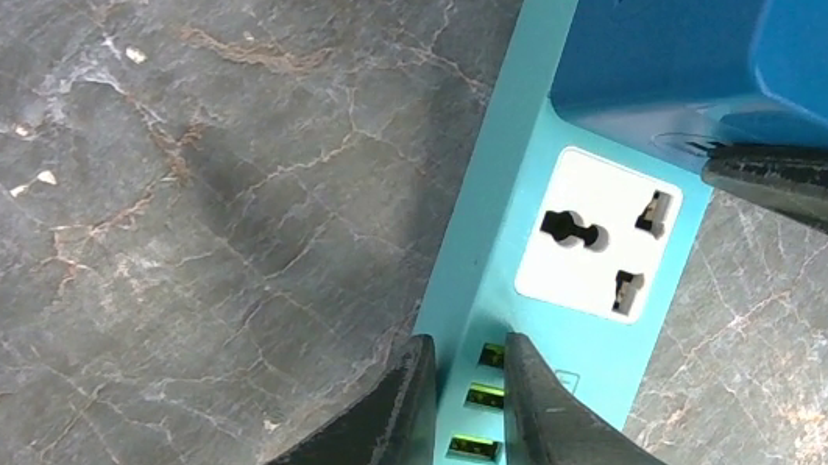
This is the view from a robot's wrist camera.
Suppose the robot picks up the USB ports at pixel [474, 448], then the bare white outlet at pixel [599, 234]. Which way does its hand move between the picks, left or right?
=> right
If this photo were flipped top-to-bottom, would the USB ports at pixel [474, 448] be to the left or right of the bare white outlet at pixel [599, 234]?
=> left
